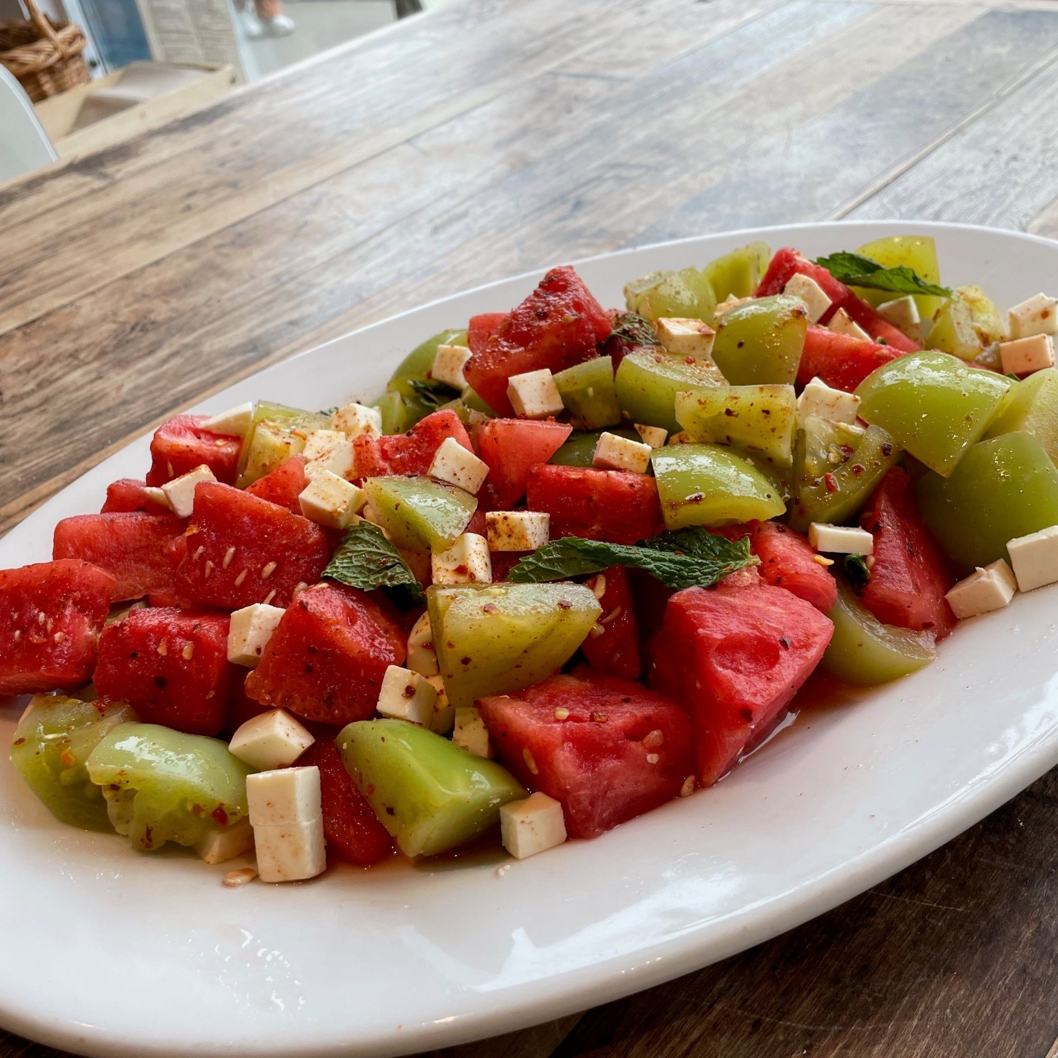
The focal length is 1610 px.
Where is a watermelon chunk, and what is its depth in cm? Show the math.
Pixel: (592, 747)
Edges: (482, 717), (692, 772)
Size in the image = √((692 − 482)² + (772 − 717)²) = 217 px
True size ≈ 4.3 cm
Distance from the camera = focal length × true size ÷ size in the image = 1610 × 4.3 ÷ 217 = 31.9 cm
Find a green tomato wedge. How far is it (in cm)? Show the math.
Pixel: (425, 785)
Edges: (336, 740), (497, 821)
Size in the image = √((497 − 336)² + (821 − 740)²) = 180 px
True size ≈ 3.5 cm
Distance from the camera = focal length × true size ÷ size in the image = 1610 × 3.5 ÷ 180 = 31.3 cm
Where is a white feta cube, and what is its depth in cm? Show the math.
Pixel: (270, 740)
Edges: (227, 747), (311, 735)
Size in the image = √((311 − 227)² + (747 − 735)²) = 85 px
True size ≈ 1.7 cm
Distance from the camera = focal length × true size ÷ size in the image = 1610 × 1.7 ÷ 85 = 32.2 cm
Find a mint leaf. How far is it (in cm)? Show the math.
Pixel: (646, 554)
Edges: (511, 569), (754, 556)
Size in the image = √((754 − 511)² + (569 − 556)²) = 243 px
True size ≈ 5.1 cm
Distance from the camera = focal length × true size ÷ size in the image = 1610 × 5.1 ÷ 243 = 33.8 cm
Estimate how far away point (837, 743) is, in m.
0.315
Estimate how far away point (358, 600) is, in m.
0.344
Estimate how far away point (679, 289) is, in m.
0.422
